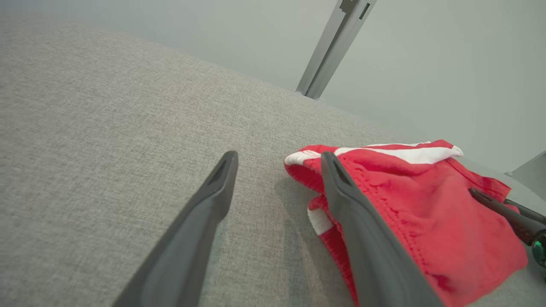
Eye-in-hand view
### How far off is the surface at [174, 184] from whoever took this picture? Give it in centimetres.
13.3

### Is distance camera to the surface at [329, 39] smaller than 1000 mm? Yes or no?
Yes

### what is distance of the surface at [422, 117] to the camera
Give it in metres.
0.654

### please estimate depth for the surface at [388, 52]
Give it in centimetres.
52.8

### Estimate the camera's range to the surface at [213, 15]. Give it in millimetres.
480

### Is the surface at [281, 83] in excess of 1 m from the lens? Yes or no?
No

